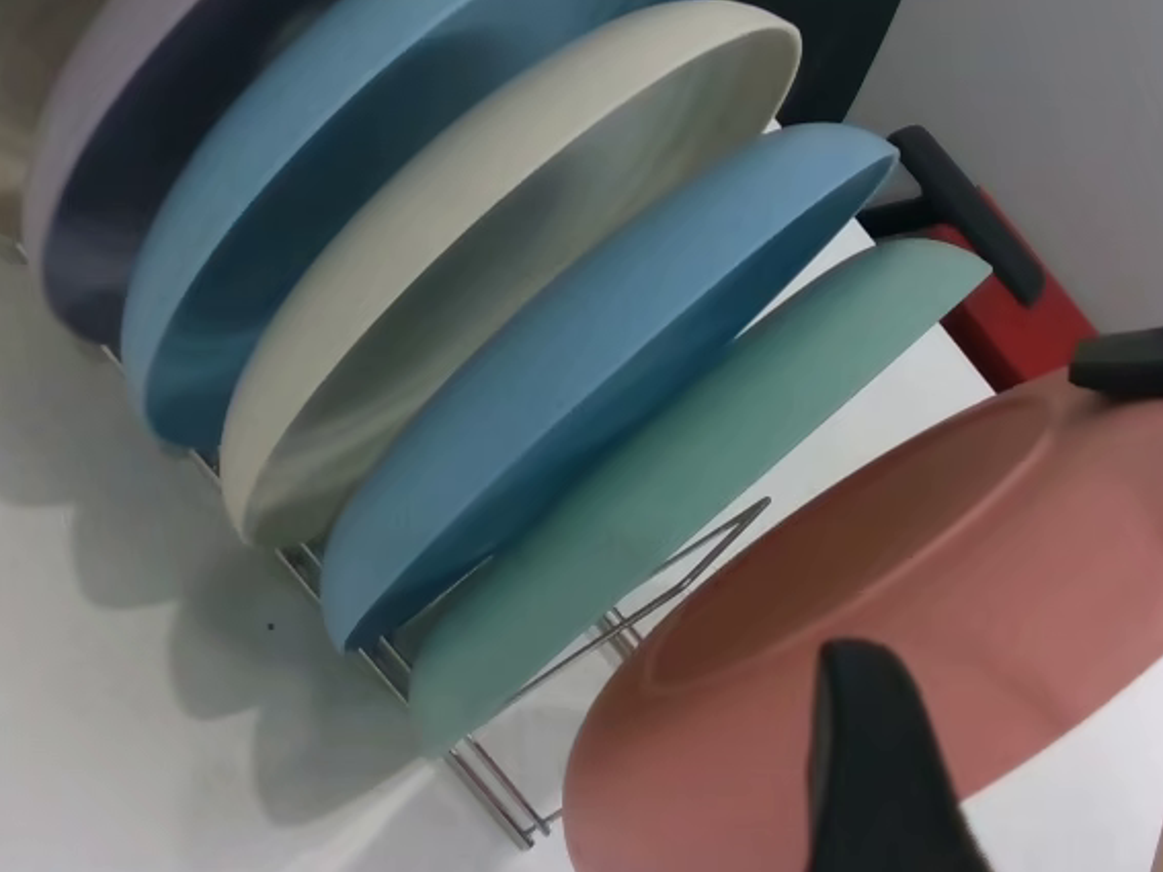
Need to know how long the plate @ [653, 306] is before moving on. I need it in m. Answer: 0.179 meters
